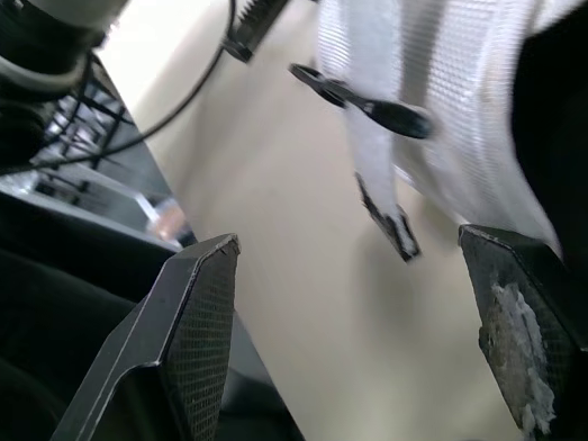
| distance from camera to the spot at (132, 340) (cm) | 6.5 |
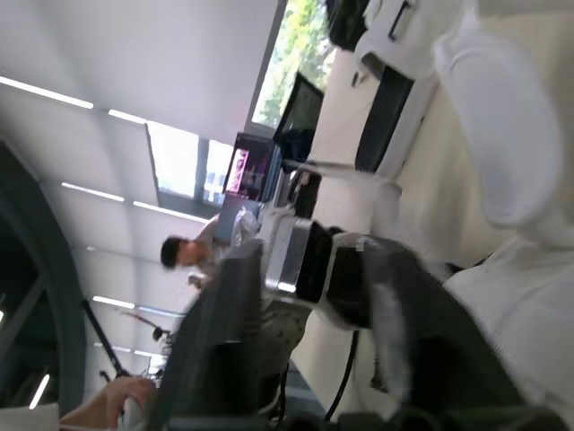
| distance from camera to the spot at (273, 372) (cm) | 31.8 |
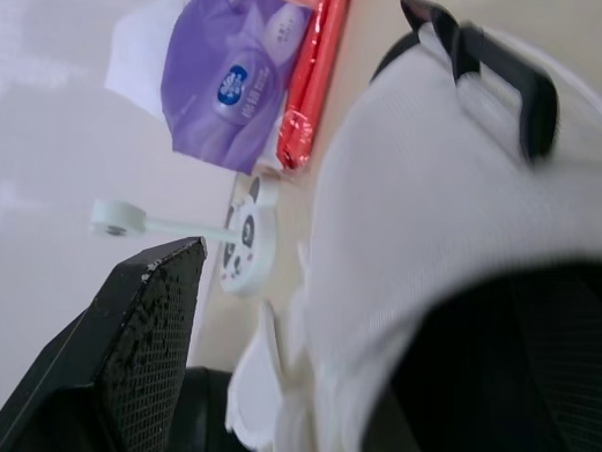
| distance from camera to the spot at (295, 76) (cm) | 37.2 |
